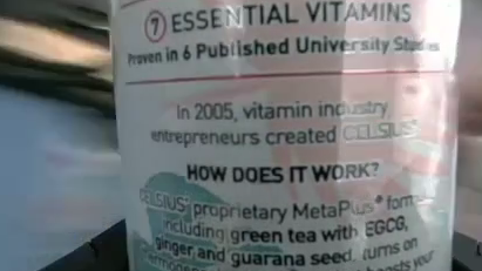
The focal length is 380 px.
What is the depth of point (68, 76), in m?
0.571
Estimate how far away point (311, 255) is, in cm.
5.3
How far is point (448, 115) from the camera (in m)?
0.060
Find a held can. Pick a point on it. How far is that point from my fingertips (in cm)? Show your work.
Where the fingertips would meet: at (272, 212), depth ≈ 11.0 cm
Held can: at (286, 143), depth ≈ 5.2 cm
Ahead = object depth − fingertip depth = 5.2 − 11.0 = -5.8 cm
Right of the fingertips ≈ -0.3 cm
Down from the fingertips ≈ -1.9 cm
Straight-line distance = √(ahead² + right² + down²) = √((-5.8)² + (-0.3)² + (-1.9)²) = 6.1 cm
